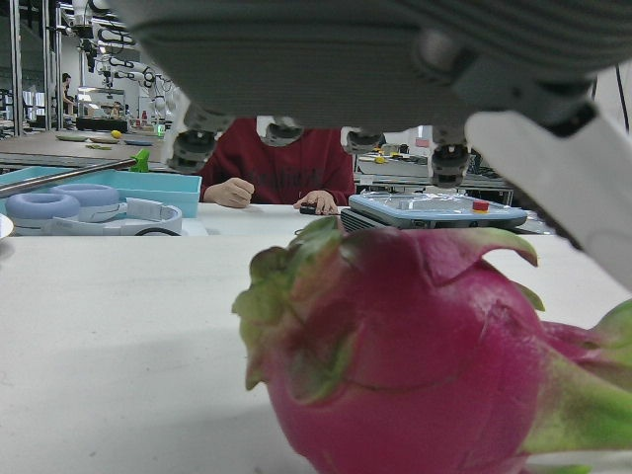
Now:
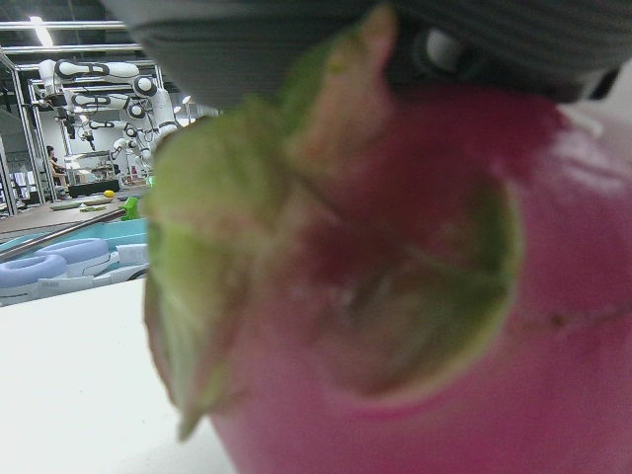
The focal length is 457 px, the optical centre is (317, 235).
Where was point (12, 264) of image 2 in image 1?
[28, 196]
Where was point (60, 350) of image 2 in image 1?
[74, 290]
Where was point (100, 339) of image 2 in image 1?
[110, 288]
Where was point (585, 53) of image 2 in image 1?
on the gripper
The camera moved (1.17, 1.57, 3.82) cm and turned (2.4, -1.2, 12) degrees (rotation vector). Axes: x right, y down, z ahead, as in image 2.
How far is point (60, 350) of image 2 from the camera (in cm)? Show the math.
Match in image 1: (74, 290)
Lens distortion: small
Without the rotation = (74, 290) rotated by (-2.4, 1.2, -12) degrees = (103, 357)
Shift in x = 103 - 60 = 43 px
Pixels from centre = 103 - 317 = -214 px
Depth = (focal length · move right - pixels from centre · move ahead) / shift = (457 · 1.17 - (-214) · 3.82) / 43 = (534.69 - (-817.48)) / 43 = 1352.17 / 43 = 31.4 cm
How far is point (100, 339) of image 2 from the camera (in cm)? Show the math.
Match in image 1: (110, 288)
Lens distortion: small
Without the rotation = (110, 288) rotated by (-2.4, 1.2, -12) degrees = (137, 348)
Shift in x = 137 - 100 = 37 px
Pixels from centre = 137 - 317 = -180 px
Depth = (focal length · move right - pixels from centre · move ahead) / shift = (457 · 1.17 - (-180) · 3.82) / 37 = (534.69 - (-687.6)) / 37 = 1222.29 / 37 = 33.0 cm
